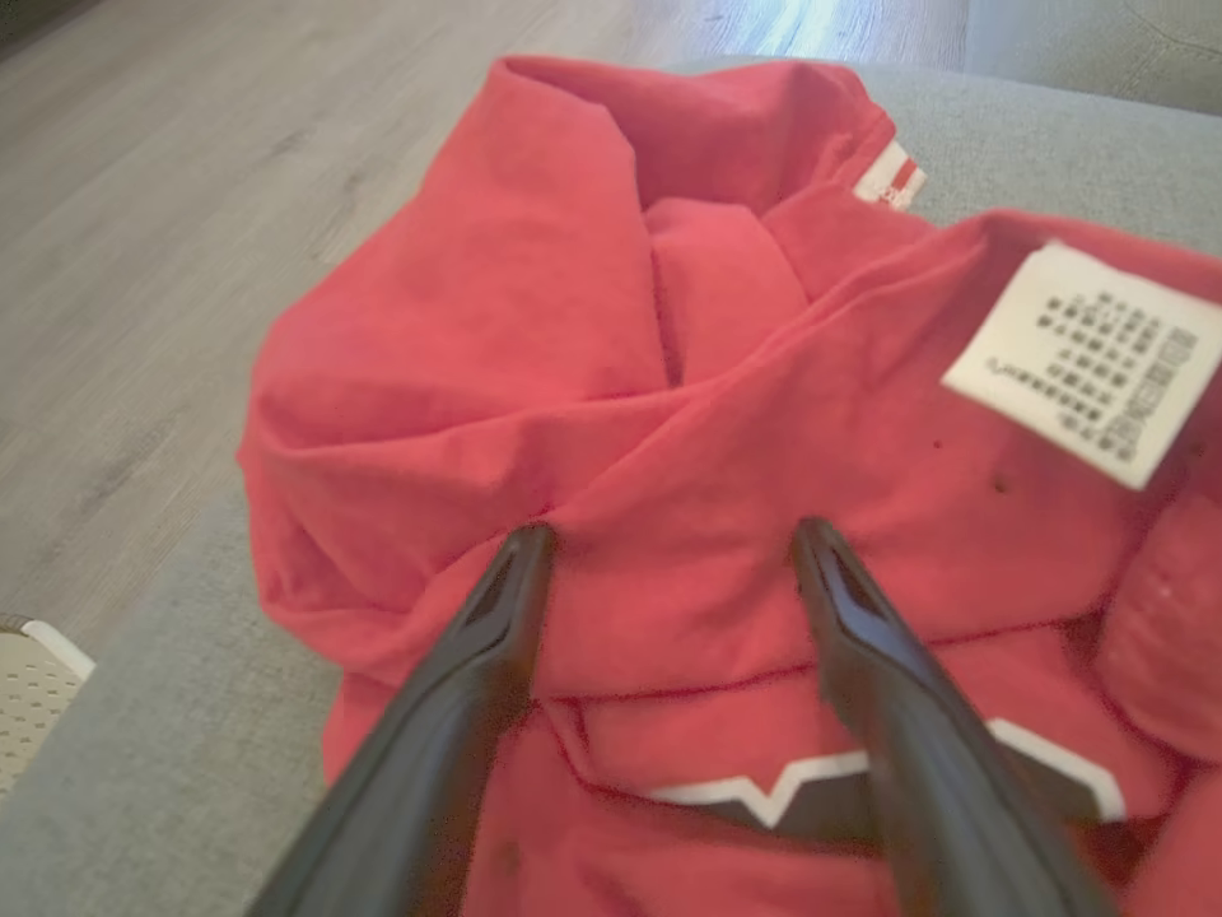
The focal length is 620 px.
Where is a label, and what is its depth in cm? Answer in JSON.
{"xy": [1090, 361], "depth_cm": 7.4}
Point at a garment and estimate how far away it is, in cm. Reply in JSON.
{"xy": [682, 420], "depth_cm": 9.1}
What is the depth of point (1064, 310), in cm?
7.7
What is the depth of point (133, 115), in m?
0.995
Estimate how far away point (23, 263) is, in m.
0.809
